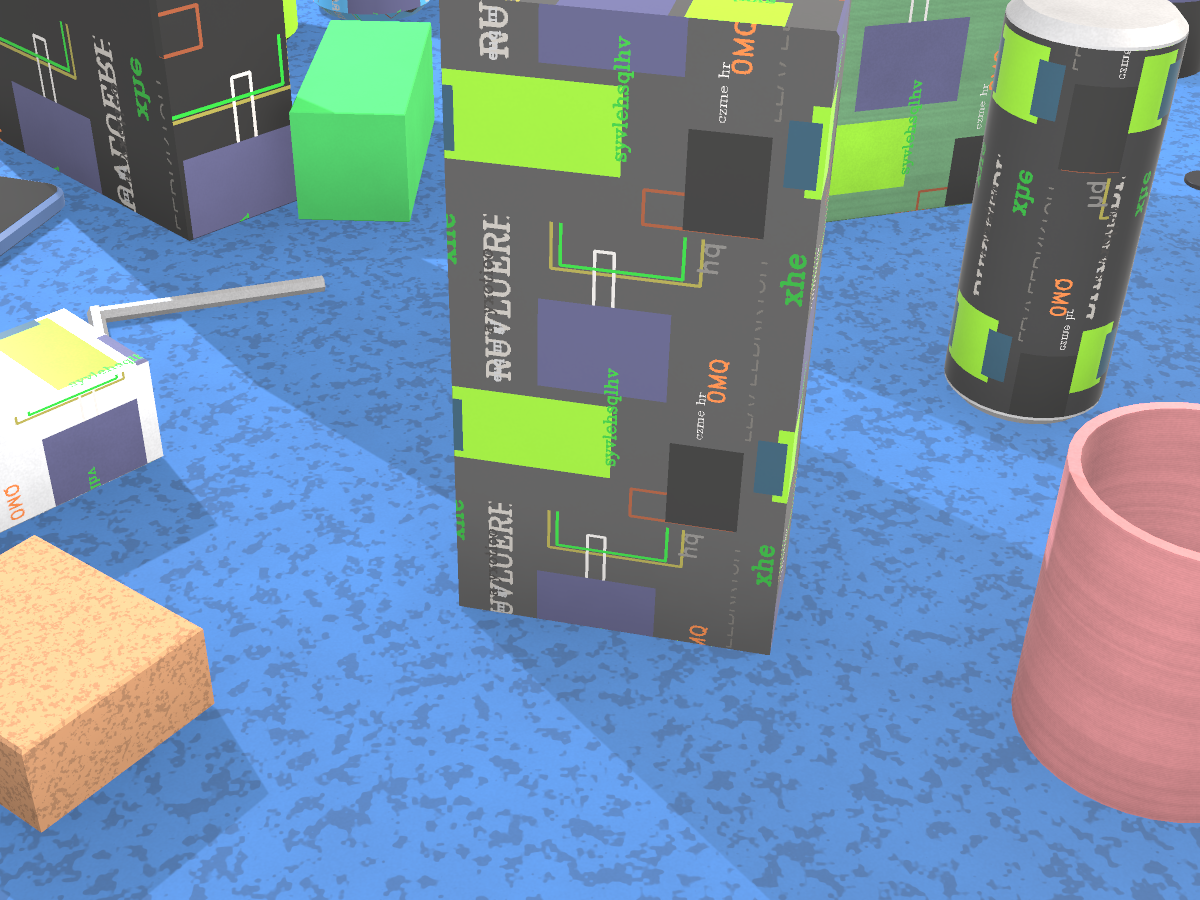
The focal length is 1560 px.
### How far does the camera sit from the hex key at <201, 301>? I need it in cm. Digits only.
56.6

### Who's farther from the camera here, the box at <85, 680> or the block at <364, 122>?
block

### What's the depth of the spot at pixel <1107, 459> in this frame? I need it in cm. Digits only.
38.6

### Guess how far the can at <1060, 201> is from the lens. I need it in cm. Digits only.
47.0

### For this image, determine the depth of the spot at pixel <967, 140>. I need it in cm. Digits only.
64.2

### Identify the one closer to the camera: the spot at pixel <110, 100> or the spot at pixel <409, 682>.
spot at pixel <409, 682>

